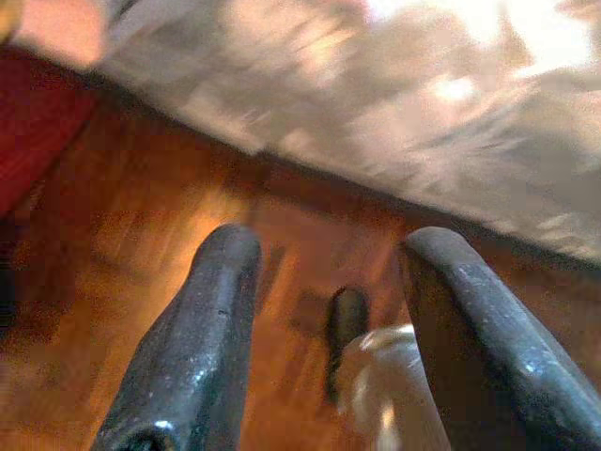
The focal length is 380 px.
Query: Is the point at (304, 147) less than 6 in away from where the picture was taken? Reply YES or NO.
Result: NO.
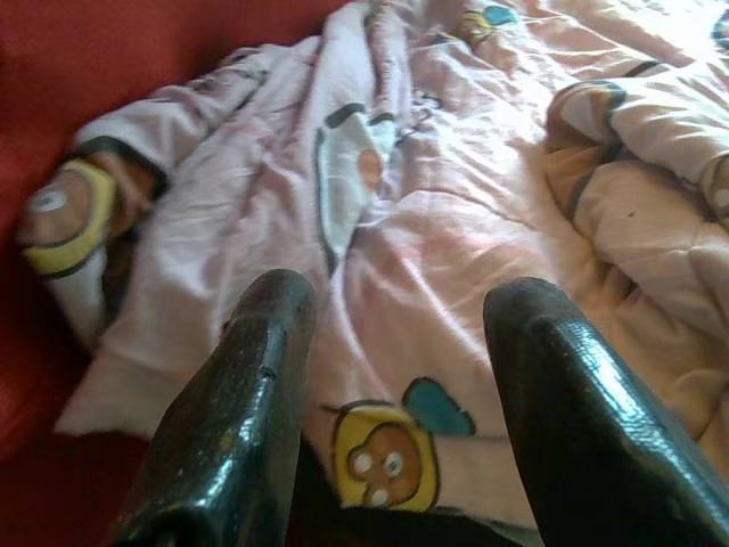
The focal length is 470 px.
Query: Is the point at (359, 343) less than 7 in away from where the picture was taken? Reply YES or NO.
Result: NO.
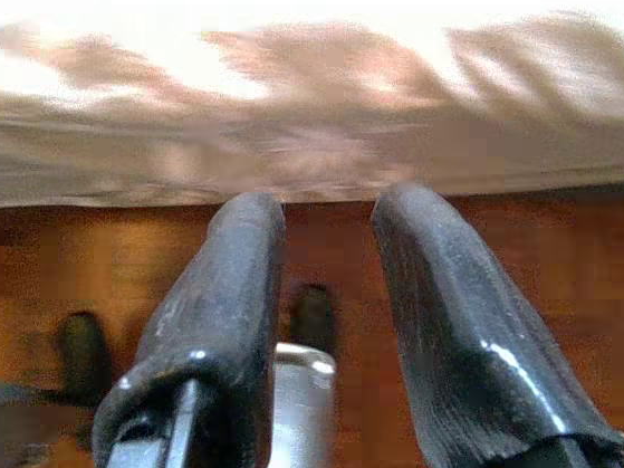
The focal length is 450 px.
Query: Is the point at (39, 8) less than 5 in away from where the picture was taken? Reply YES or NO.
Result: NO.
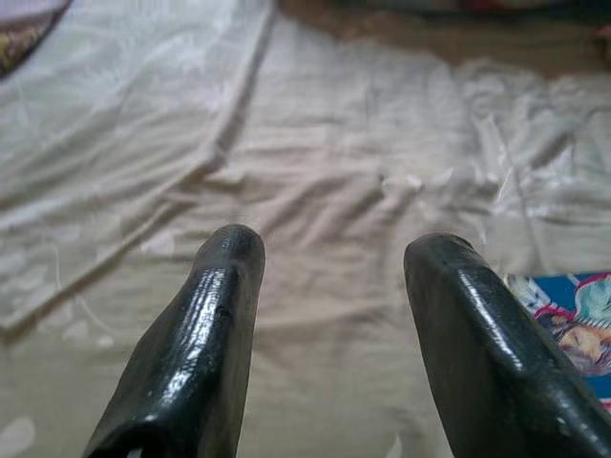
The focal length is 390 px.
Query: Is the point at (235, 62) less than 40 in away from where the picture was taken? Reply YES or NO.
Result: YES.
